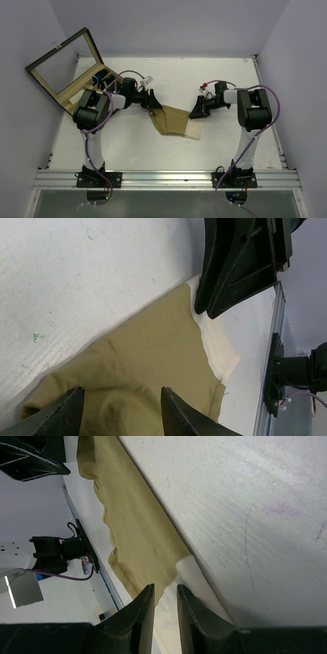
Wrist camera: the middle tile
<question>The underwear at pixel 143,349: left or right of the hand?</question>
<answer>right</answer>
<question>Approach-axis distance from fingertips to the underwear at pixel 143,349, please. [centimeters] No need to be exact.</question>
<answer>~5 cm</answer>
